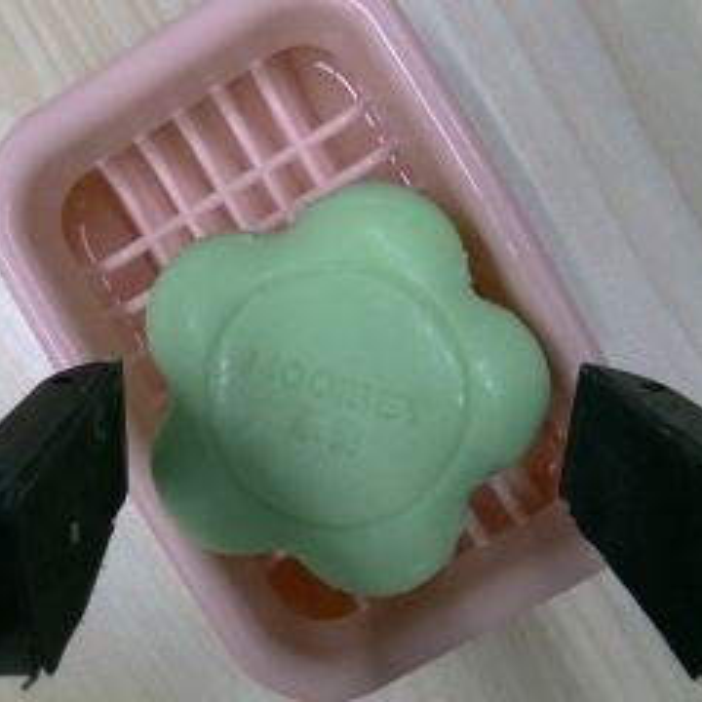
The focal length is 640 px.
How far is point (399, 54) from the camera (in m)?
0.108
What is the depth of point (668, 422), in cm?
7.2
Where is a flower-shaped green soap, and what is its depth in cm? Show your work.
Location: (355, 375)
Opposite edges: (154, 470), (527, 332)
Size in pixels = sqrt((527 - 154)^2 + (470 - 332)^2) = 398 px
Actual size ≈ 6.2 cm
Depth = focal length * actual size / size in pixels = 640 * 6.2 / 398 = 10.0 cm
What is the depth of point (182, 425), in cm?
9.8
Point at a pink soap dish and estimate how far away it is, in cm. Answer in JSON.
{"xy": [282, 100], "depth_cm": 12.9}
